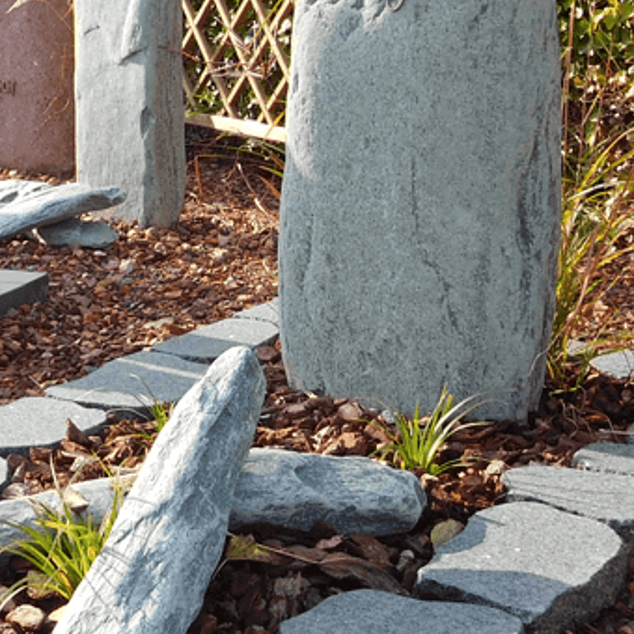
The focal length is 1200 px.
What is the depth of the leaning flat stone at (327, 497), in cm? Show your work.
Edge pixels: (235, 488), (425, 501)
Actual span ≈ 34.1 cm
Apparent span = √((425 − 235)² + (501 − 488)²) = 190 px
Depth = focal length × actual span ÷ apparent span = 1200 × 34.1 ÷ 190 = 215.4 cm
